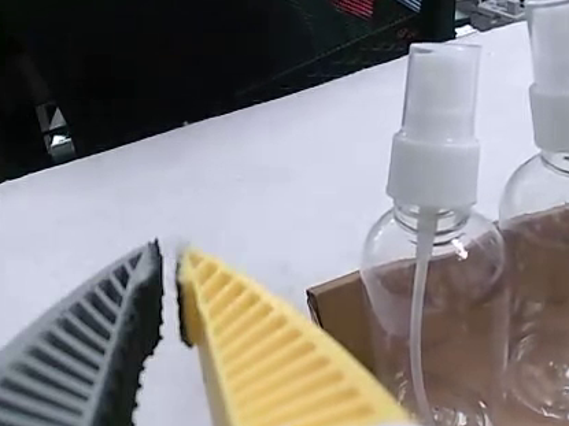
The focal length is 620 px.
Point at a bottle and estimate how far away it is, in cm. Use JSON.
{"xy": [432, 262], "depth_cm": 17.8}
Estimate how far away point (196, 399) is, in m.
0.273
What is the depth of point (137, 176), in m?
0.436
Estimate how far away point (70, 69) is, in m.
0.655
